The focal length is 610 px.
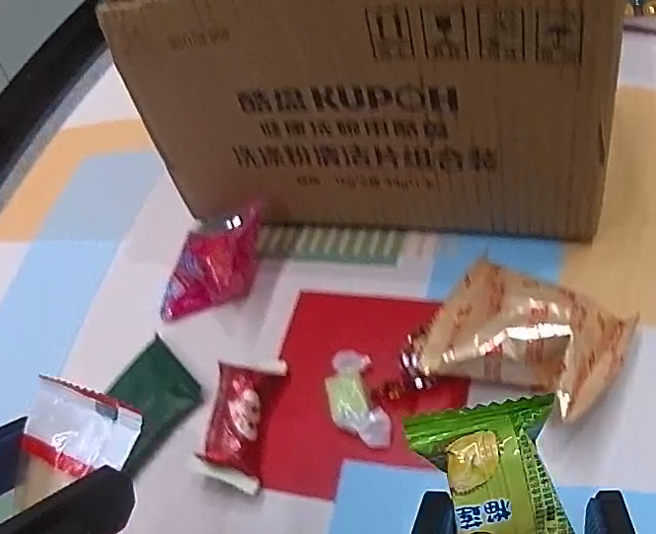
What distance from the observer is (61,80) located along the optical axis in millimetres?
1524

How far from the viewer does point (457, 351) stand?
23.2 centimetres

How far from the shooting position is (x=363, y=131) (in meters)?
0.269

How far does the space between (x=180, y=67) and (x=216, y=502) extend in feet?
0.641

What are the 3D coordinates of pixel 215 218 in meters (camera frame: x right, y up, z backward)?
(-0.061, 0.026, -0.324)

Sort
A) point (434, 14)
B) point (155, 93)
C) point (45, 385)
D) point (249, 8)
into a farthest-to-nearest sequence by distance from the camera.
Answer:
1. point (155, 93)
2. point (249, 8)
3. point (434, 14)
4. point (45, 385)

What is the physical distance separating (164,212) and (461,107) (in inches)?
8.88

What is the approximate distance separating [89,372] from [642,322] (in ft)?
0.981

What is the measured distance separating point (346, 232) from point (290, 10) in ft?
0.453

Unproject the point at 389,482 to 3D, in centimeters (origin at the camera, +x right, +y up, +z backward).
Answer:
(2.3, -8.9, -24.3)

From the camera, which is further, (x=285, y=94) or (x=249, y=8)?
(x=285, y=94)

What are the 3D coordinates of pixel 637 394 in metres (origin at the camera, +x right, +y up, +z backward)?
(0.131, -0.054, -0.231)

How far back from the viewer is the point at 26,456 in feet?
0.528

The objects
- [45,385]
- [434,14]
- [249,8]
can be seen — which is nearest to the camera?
[45,385]

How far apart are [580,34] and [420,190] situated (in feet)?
0.374

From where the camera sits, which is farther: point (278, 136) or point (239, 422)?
point (278, 136)

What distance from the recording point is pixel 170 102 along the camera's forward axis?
29.0 centimetres

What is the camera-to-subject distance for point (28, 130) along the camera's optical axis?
1.445 m

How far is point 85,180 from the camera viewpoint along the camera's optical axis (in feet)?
1.492

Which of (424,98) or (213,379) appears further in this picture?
(213,379)

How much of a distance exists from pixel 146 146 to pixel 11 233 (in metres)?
0.133

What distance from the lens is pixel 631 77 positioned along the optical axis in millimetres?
361

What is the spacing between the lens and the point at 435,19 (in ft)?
0.695
